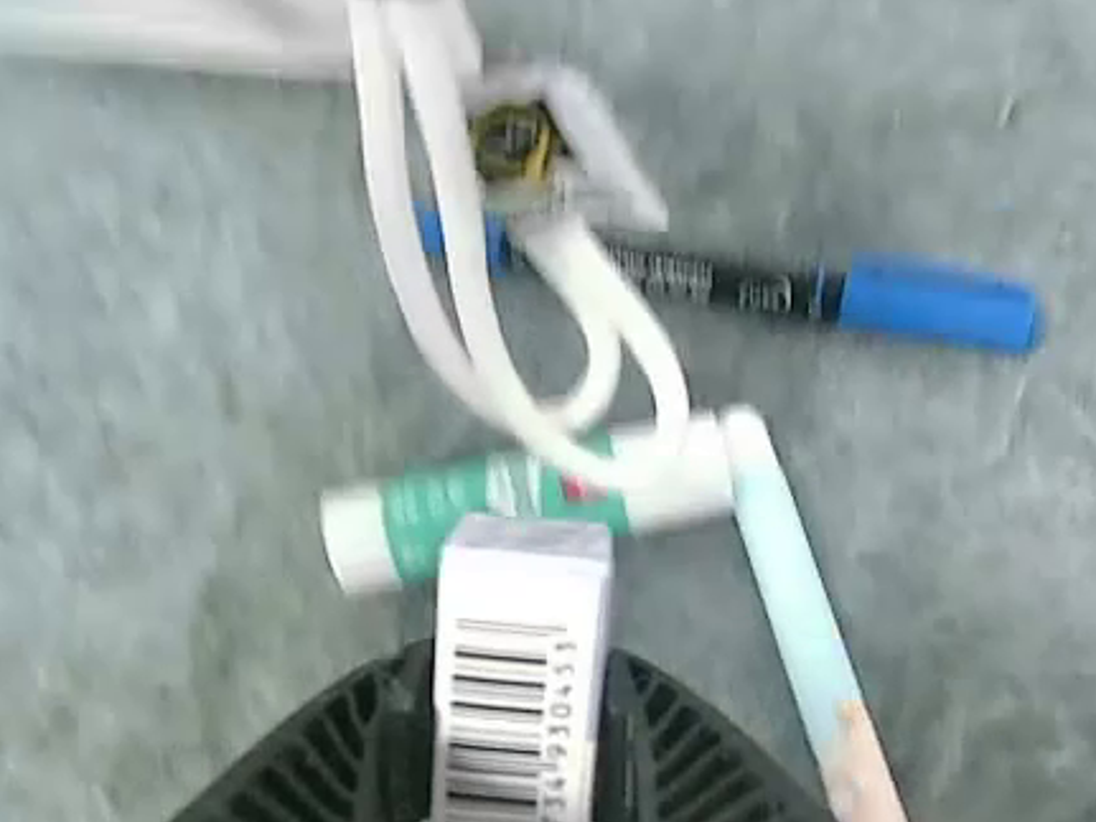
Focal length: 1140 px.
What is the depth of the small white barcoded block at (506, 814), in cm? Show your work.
Physical size: about 1.7 cm
Opposite edges: (433, 810), (590, 819)
Size in the image = sqrt((590 - 433)^2 + (819 - 810)^2) = 157 px
Distance = focal length * physical size / size in the image = 1140 * 1.7 / 157 = 12.3 cm
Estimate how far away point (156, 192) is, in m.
0.272
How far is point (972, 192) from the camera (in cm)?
24.9
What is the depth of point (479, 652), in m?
0.120
